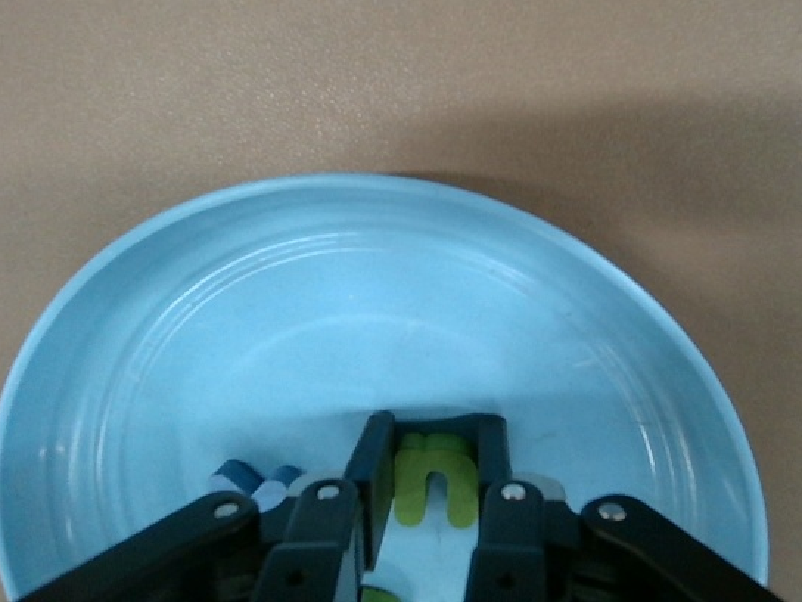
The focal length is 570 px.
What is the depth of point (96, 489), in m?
0.164
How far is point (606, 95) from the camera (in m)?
0.142
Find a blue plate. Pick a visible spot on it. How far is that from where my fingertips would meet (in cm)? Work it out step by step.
Where the fingertips would meet: pixel (434, 470), depth ≈ 16.4 cm
Blue plate: pixel (614, 322), depth ≈ 13.8 cm
Forward = object depth - fingertip depth = 13.8 - 16.4 = -2.6 cm
Right of the fingertips ≈ 4.5 cm
Down from the fingertips ≈ -4.6 cm
Total distance = √(forward² + right² + down²) = √((-2.6)² + 4.5² + (-4.6)²) = 6.9 cm
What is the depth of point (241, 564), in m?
0.106
